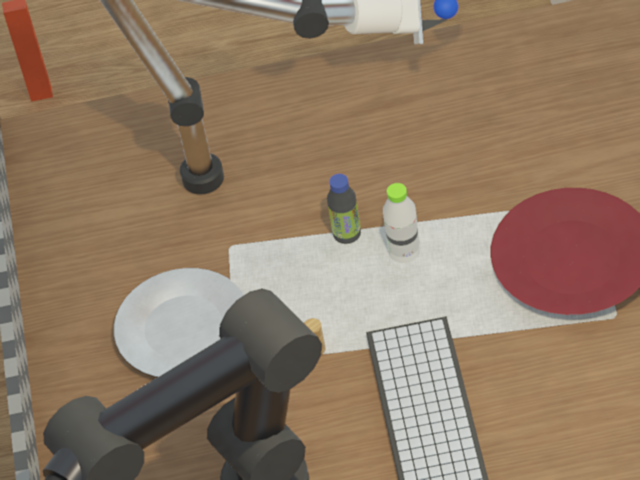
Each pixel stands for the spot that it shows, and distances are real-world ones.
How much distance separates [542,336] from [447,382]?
6.90 inches

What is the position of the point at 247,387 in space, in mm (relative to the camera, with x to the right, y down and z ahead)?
(-102, 207, 2981)

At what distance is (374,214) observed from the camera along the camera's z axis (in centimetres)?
350.1

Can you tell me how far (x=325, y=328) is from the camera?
336.1 cm

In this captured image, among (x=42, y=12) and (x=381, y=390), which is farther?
(x=42, y=12)

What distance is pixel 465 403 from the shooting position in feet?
10.57

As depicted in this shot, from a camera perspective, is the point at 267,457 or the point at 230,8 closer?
the point at 267,457

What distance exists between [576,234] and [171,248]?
0.66 meters

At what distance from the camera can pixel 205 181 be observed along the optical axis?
354.5 centimetres

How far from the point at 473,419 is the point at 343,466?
0.21 meters

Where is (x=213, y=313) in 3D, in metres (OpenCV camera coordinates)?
(-0.171, 0.118, 3.401)

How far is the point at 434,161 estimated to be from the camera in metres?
3.56

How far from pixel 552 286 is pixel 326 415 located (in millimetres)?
421

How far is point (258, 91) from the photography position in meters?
3.71

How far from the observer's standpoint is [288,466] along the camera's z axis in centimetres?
308.2

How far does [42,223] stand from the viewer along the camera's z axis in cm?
356.9

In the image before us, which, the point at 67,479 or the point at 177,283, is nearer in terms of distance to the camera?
the point at 67,479
